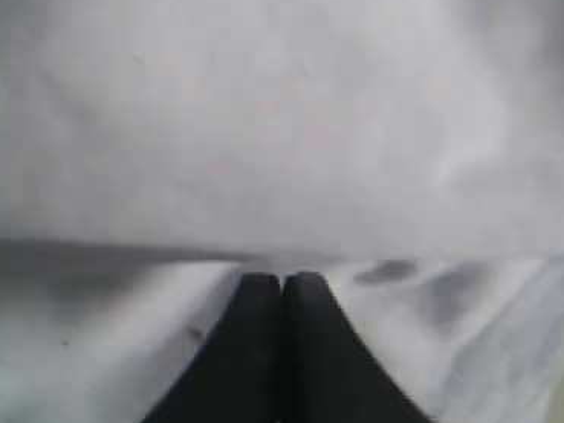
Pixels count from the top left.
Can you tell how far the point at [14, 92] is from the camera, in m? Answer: 0.107 m
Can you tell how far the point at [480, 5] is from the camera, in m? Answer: 0.128 m
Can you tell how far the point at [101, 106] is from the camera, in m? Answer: 0.111 m
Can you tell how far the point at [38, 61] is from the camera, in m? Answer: 0.104 m
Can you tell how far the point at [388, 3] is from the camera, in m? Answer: 0.118 m
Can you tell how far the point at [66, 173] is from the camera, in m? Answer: 0.116 m
